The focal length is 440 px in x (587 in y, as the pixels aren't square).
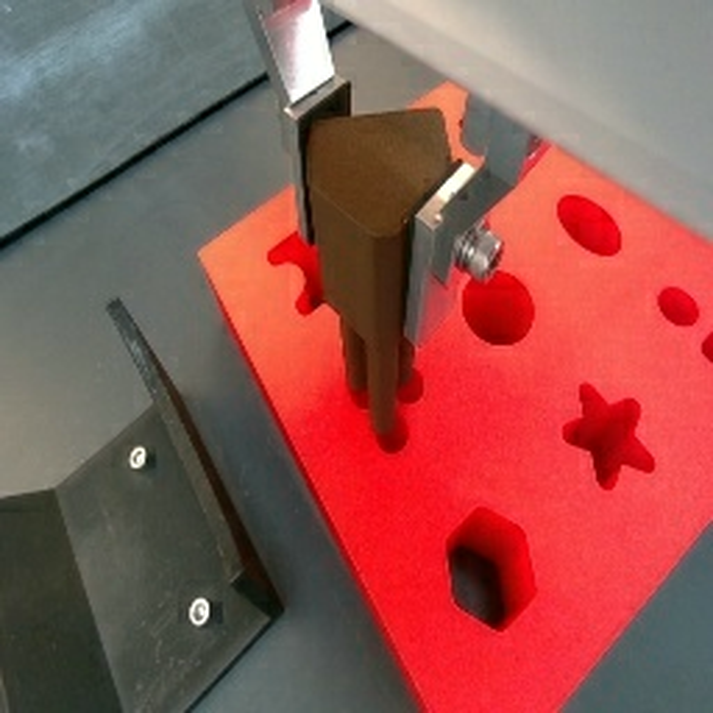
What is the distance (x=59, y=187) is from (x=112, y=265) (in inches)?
2.92

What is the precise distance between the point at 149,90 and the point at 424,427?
30.8 centimetres

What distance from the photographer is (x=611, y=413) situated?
19.6 cm

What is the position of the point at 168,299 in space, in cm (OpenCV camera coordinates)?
(-12.2, -2.9, 29.3)

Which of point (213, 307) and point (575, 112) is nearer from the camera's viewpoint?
point (575, 112)

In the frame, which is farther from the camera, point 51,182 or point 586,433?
point 51,182

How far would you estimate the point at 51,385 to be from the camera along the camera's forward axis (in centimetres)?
27.1

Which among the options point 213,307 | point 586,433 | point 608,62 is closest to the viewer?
point 608,62

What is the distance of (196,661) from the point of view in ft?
0.658

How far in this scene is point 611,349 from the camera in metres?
0.202

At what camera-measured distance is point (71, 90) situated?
0.328 metres

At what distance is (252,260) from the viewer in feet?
0.780

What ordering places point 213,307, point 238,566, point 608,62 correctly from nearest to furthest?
point 608,62 < point 238,566 < point 213,307

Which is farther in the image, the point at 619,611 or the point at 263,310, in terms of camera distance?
the point at 263,310

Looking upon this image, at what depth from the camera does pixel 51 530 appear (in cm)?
22.4

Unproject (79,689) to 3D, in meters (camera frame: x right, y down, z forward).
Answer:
(-0.118, 0.110, 0.189)

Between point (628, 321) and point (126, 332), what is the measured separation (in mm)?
239

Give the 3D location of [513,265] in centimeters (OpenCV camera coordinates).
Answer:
(8.6, -3.5, 22.5)

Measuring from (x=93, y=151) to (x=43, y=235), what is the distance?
6.1 cm

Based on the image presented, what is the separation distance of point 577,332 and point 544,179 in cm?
7.9

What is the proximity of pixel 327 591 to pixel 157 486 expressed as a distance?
0.333ft

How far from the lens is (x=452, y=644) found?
0.522 ft

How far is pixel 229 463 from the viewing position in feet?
0.801
